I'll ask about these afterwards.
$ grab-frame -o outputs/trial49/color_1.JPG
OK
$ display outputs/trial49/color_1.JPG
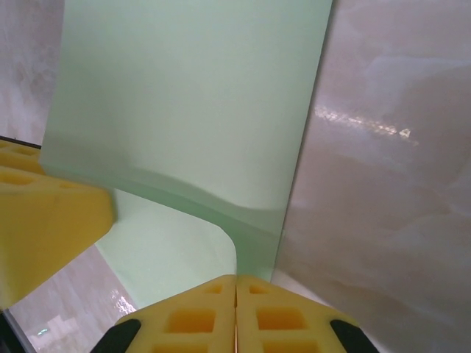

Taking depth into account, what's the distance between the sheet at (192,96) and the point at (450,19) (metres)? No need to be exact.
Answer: 0.08
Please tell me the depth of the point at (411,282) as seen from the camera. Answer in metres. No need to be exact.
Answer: 0.08
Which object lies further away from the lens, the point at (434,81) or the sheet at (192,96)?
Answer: sheet at (192,96)
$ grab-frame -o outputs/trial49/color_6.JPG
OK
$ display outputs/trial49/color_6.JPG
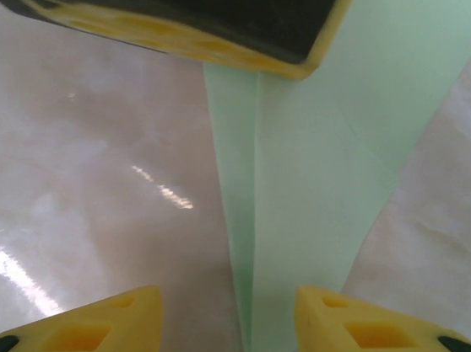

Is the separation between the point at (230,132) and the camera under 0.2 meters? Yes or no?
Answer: Yes
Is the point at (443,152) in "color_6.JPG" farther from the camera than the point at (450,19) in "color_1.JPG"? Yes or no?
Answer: Yes
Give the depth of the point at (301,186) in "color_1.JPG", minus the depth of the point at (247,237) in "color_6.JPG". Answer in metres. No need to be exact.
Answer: -0.02
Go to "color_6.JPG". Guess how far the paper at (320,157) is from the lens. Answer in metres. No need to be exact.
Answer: 0.12
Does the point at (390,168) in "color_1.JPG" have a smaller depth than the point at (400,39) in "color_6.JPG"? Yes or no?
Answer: Yes
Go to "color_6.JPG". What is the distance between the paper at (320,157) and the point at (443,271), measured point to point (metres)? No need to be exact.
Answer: 0.06
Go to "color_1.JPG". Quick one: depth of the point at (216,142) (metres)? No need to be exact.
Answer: 0.11
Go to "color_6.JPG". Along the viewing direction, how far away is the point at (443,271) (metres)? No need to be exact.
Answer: 0.12
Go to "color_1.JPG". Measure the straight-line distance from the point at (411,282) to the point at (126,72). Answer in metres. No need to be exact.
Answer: 0.13
